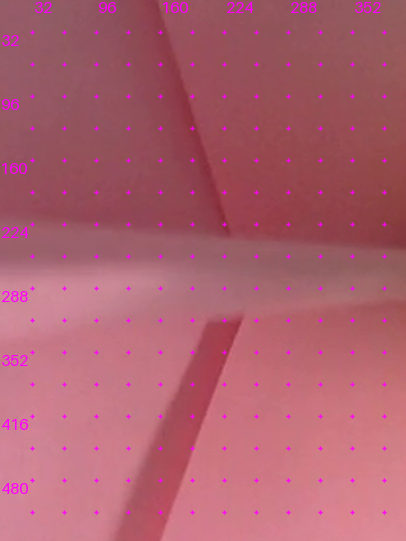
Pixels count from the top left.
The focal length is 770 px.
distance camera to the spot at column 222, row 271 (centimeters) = 9
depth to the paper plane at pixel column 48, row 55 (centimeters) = 8
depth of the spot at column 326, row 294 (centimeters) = 10
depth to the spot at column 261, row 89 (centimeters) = 9
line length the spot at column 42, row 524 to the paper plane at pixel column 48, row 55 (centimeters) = 6
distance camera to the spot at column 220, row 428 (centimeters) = 10
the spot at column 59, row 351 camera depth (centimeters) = 9
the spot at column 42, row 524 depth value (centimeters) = 10
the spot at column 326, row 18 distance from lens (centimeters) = 9
